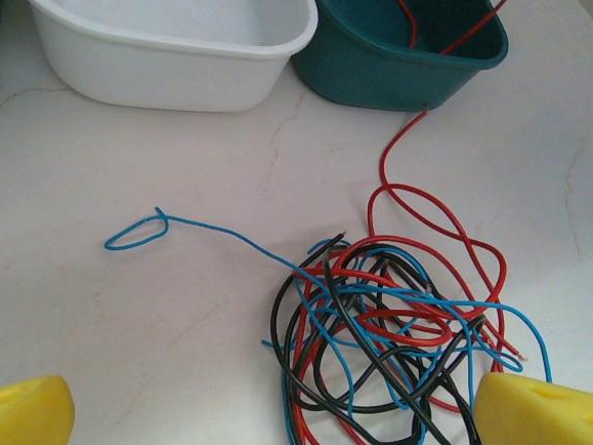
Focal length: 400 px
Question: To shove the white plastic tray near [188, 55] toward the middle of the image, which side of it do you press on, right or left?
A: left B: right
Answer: A: left

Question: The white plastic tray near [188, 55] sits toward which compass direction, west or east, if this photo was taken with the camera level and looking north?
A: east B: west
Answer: B: west

